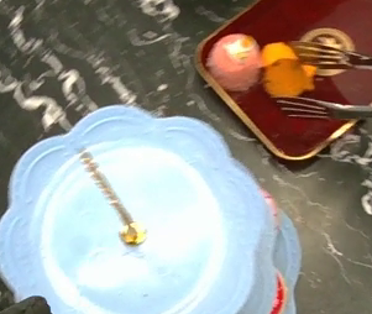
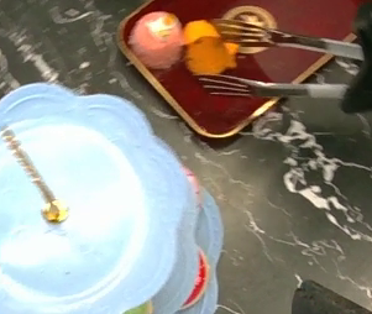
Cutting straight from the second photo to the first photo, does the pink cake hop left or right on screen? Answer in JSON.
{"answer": "right"}
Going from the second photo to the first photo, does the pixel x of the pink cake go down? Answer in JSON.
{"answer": "no"}
